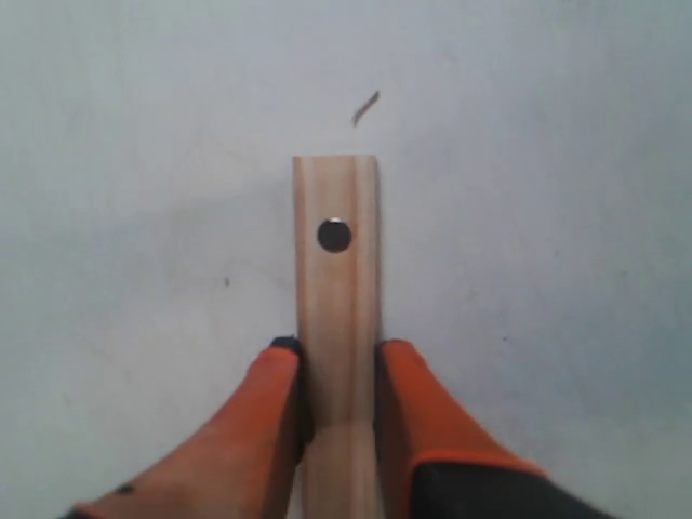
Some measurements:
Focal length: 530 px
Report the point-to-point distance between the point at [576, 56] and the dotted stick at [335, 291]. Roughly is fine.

7 cm.

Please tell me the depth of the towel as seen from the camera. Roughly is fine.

Towel not found.

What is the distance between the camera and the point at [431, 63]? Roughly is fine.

12 cm.

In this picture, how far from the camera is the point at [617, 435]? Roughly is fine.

13 cm.

